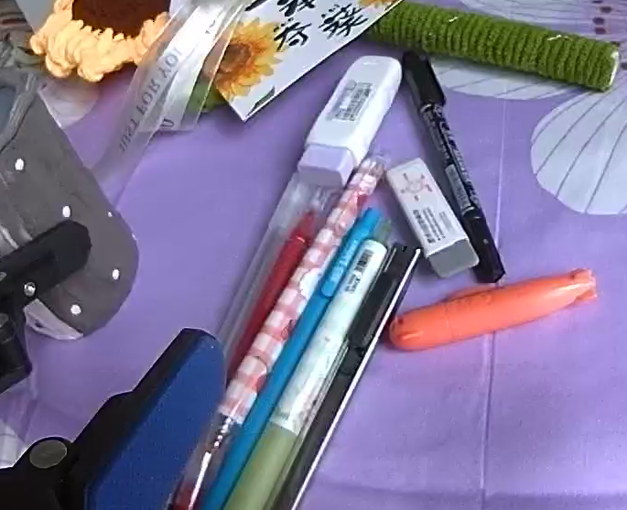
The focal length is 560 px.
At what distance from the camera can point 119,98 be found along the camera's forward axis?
36.3cm

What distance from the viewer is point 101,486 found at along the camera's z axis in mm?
76

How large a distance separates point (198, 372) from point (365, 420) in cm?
8.2

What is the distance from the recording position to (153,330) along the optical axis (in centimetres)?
23.1

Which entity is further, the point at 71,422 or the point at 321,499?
the point at 71,422

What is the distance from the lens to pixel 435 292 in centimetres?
19.4

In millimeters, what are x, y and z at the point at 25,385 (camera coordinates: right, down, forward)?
(-139, 64, 239)

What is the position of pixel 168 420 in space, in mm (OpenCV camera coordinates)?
(-28, 31, 99)

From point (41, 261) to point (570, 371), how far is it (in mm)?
181

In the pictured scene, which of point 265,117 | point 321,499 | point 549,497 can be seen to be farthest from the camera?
point 265,117

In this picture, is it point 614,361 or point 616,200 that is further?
point 616,200

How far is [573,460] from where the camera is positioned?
144mm

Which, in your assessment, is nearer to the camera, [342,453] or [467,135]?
[342,453]

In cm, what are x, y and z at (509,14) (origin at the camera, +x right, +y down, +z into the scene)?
(10.2, -13.0, 27.1)

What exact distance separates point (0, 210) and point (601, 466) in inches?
8.22

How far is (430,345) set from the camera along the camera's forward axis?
179 millimetres

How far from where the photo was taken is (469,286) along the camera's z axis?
0.623 ft

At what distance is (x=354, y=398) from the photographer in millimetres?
183

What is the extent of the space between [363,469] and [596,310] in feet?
0.297

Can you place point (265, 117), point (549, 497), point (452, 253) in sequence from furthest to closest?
point (265, 117) > point (452, 253) > point (549, 497)

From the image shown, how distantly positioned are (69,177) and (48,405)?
10.1 centimetres

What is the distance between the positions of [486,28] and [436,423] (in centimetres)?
17.6

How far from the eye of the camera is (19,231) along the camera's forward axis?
0.620 ft
